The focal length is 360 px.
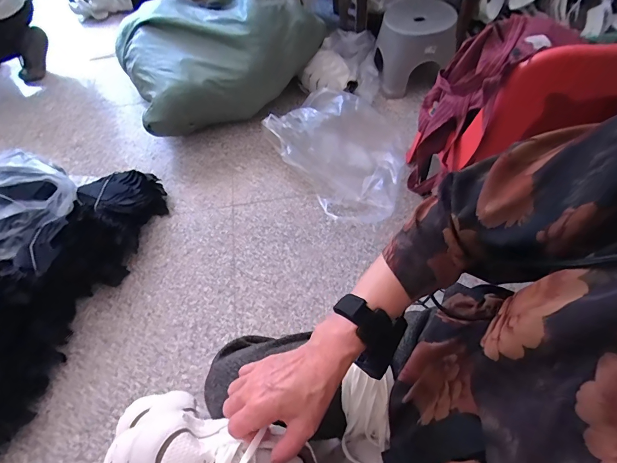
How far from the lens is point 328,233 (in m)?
1.12

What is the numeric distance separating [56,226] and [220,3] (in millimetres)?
1238

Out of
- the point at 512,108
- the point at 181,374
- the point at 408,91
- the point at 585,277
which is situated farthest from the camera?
the point at 408,91

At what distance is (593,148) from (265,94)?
1.30 meters

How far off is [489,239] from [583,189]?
0.09 m

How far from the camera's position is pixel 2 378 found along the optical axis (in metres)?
0.84

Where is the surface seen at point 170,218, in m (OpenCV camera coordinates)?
(-0.461, -0.045, 1.200)

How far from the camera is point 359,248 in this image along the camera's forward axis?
3.560 ft

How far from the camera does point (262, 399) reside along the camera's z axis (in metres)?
0.34

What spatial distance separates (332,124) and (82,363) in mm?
1014

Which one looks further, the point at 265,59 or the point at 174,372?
the point at 265,59

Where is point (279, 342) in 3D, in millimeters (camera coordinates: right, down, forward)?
(-40, 152, 487)

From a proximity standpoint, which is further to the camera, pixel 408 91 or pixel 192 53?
pixel 408 91

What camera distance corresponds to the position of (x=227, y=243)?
3.681 ft

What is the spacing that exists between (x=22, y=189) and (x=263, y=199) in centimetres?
71.8

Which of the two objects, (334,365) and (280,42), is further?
(280,42)

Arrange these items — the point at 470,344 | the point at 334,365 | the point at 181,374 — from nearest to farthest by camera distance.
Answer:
the point at 334,365
the point at 470,344
the point at 181,374

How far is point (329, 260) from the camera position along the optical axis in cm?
107.1

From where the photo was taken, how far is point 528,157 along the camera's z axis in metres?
0.30

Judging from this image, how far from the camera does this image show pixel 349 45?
1.62 m

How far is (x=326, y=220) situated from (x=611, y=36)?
4.140 feet

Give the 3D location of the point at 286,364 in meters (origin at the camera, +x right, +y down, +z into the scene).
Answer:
(-0.022, 0.134, 0.362)

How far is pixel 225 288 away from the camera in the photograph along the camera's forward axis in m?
1.04
